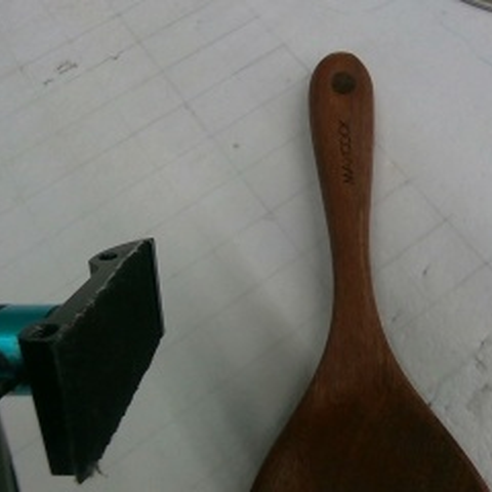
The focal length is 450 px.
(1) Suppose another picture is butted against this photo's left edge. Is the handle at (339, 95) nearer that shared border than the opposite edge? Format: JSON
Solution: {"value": "no"}
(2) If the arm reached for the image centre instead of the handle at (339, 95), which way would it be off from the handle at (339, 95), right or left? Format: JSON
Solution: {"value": "left"}
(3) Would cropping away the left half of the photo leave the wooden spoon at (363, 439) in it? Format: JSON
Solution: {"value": "yes"}
